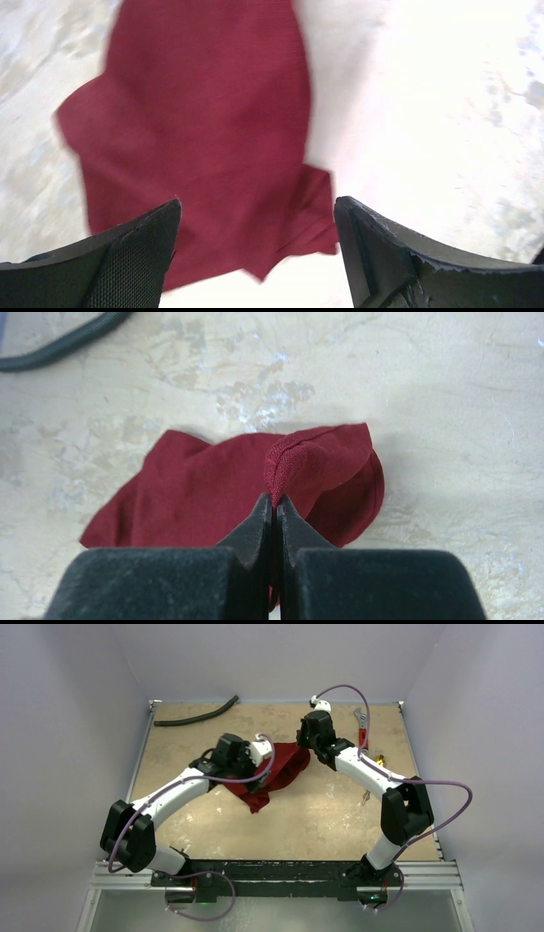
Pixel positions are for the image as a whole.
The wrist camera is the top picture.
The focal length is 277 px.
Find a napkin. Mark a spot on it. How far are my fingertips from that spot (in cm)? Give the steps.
Where the fingertips would meet: at (261, 203), depth ≈ 14.8 cm
Napkin: at (205, 128), depth ≈ 25.6 cm
Ahead = object depth - fingertip depth = 25.6 - 14.8 = 10.8 cm
Right of the fingertips ≈ -5.8 cm
Down from the fingertips ≈ -5.1 cm
Straight-line distance = sqrt(ahead^2 + right^2 + down^2) = sqrt(10.8^2 + (-5.8)^2 + (-5.1)^2) = 13.3 cm
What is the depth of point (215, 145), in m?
0.26
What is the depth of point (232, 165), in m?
0.26
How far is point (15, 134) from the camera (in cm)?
28.0
